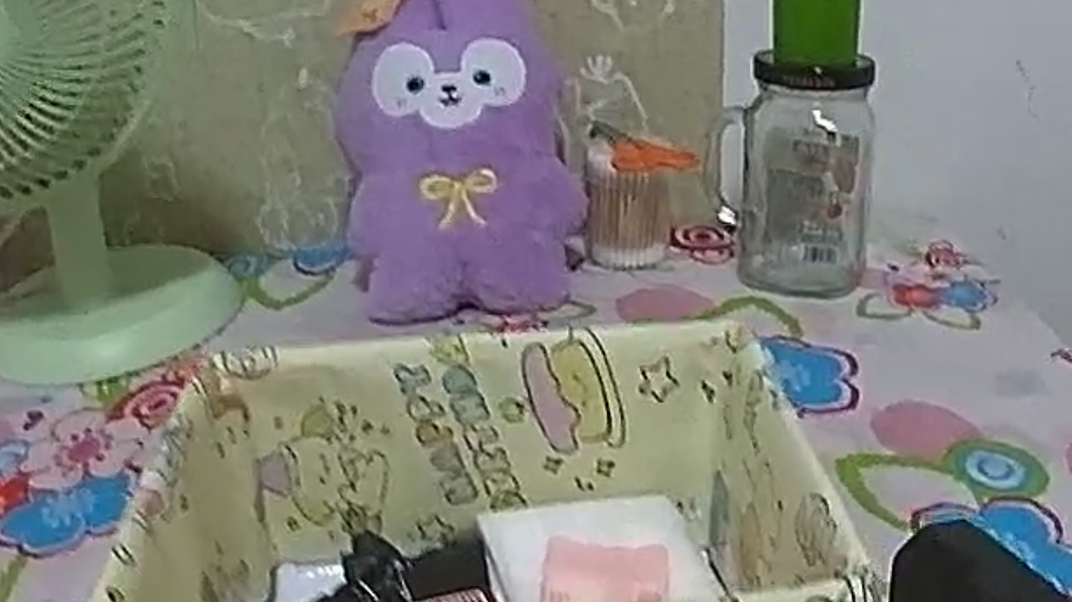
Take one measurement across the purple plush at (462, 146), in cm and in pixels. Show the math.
True size: about 13.3 cm
Edge pixels: (344, 161), (568, 133)
Apparent size = sqrt((568 - 344)^2 + (161 - 133)^2) = 226 px
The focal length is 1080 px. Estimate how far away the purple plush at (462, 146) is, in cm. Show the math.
Depth = focal length * true size / apparent size = 1080 * 13.3 / 226 = 63.6 cm
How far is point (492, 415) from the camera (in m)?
0.371
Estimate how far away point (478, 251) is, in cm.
59.5
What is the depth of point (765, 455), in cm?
32.6
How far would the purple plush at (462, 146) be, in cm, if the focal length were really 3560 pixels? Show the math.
Depth = focal length * true size / apparent size = 3560 * 13.3 / 226 = 209.5 cm
